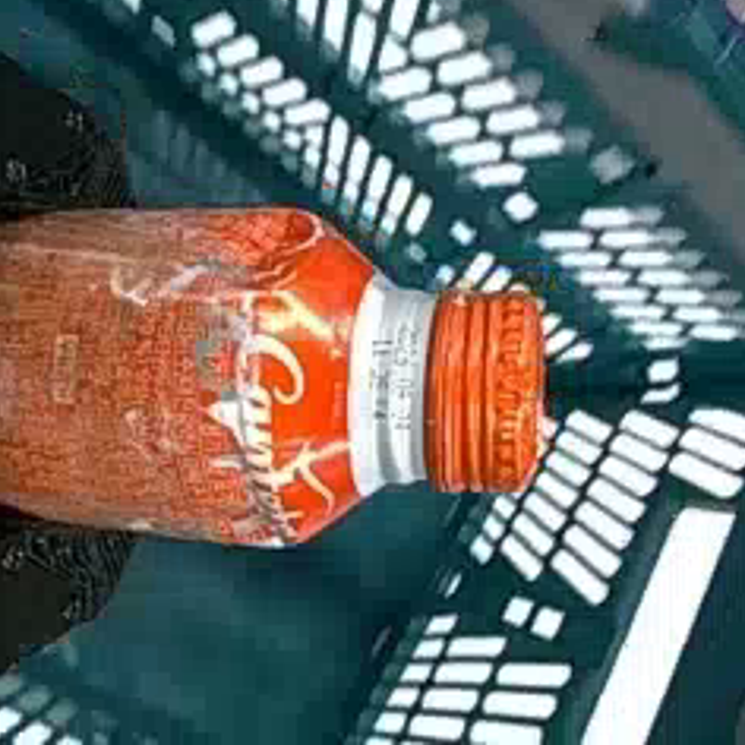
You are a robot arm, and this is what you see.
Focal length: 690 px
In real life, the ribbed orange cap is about 3.9 cm long.
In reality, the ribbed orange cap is 2.2 cm wide.
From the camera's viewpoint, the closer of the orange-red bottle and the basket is the orange-red bottle.
